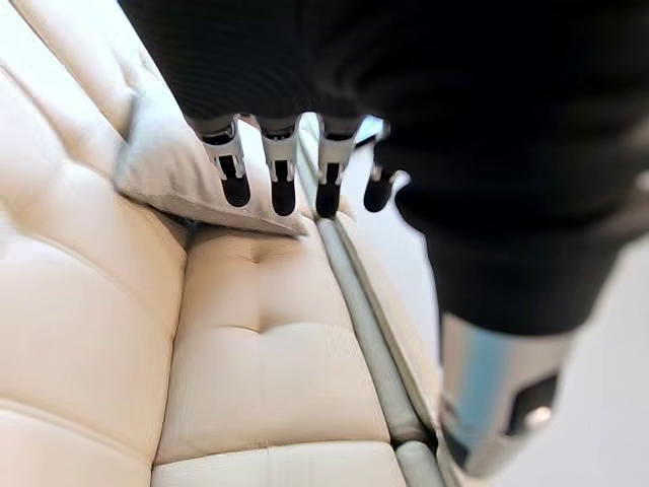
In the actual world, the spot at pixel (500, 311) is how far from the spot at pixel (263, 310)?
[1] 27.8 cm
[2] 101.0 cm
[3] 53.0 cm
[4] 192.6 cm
3
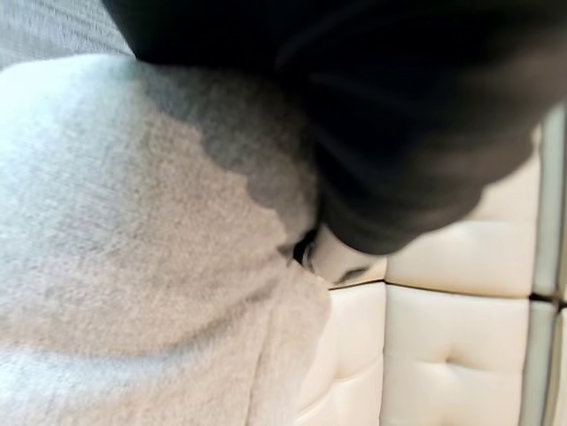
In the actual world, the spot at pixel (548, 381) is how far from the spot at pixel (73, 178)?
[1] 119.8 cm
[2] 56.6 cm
1
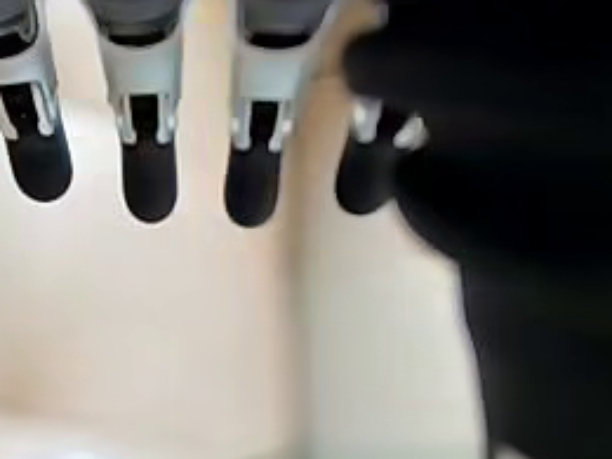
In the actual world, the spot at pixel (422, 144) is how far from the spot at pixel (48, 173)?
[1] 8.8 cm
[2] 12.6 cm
2
